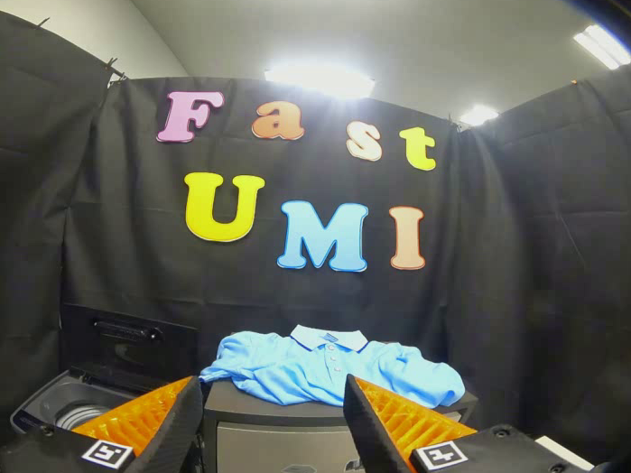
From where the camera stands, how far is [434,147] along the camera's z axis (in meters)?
1.32

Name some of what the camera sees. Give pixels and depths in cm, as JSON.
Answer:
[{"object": "washing machine", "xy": [76, 407], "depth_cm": 37.6}, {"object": "light blue polo shirt", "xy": [328, 370], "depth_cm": 38.3}]

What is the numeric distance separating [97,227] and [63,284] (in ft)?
0.98

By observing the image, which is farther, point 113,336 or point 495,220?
point 495,220

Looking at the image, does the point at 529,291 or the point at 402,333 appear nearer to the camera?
the point at 529,291

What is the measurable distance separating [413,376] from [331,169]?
103.6 centimetres

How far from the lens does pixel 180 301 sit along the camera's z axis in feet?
3.35

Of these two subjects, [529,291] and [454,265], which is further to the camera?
[454,265]

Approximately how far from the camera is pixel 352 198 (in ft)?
4.01

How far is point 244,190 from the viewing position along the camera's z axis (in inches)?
45.05

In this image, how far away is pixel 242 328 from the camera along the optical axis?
3.525ft

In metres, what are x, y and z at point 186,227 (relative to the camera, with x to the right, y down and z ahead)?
(-0.507, -0.046, 1.072)

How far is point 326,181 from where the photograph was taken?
3.971 feet

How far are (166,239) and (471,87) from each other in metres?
2.94

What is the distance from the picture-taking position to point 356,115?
4.238 feet

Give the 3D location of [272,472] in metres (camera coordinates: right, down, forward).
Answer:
(-0.047, 0.381, 0.271)

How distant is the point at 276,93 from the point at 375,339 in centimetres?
136.4

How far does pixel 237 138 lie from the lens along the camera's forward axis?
116.6 cm
